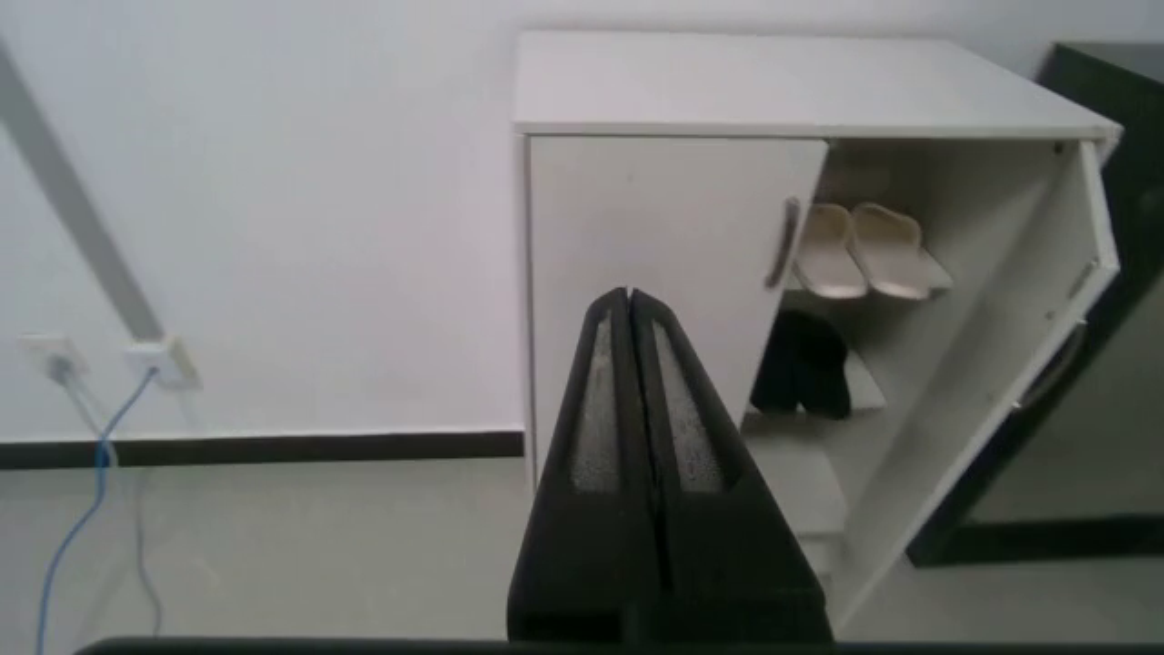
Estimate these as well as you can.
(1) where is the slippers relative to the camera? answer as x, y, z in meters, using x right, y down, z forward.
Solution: (0.324, -0.096, 0.668)
